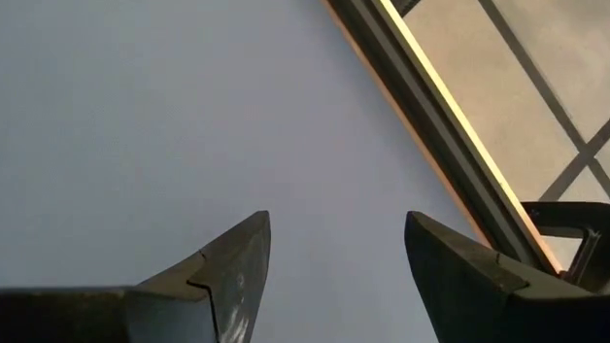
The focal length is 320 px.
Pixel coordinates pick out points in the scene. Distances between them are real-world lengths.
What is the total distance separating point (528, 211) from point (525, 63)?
60.16 inches

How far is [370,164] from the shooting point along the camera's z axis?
0.208 metres

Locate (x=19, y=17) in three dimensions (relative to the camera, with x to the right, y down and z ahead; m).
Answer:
(-0.146, -0.078, 0.162)

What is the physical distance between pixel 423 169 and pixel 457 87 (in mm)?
1276

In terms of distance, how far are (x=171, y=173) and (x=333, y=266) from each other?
0.110 meters

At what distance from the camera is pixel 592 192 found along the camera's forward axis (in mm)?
1448

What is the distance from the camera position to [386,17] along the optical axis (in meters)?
0.208

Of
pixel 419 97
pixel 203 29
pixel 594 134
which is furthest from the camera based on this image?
pixel 594 134

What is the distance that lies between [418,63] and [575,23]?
2.032 metres

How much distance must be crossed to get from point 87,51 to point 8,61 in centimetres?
3.5

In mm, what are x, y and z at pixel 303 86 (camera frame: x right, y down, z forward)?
(-1, -54, 202)

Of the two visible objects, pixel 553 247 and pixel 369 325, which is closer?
pixel 369 325

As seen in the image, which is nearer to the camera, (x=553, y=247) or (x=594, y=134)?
(x=553, y=247)

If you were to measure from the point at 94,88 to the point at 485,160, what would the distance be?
0.252m

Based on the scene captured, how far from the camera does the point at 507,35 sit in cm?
144.1

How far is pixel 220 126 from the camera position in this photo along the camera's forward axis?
18.4cm

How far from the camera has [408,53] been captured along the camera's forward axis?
210 mm

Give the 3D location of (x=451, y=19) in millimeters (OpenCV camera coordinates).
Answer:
(643, -665, 1356)

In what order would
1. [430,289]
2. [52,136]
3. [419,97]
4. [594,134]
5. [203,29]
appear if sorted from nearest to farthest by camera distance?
1. [430,289]
2. [52,136]
3. [203,29]
4. [419,97]
5. [594,134]

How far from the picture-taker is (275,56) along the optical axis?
19.8 cm

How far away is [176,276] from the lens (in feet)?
0.202

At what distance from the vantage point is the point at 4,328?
0.115 ft

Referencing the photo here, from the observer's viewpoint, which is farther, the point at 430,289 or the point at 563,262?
the point at 563,262
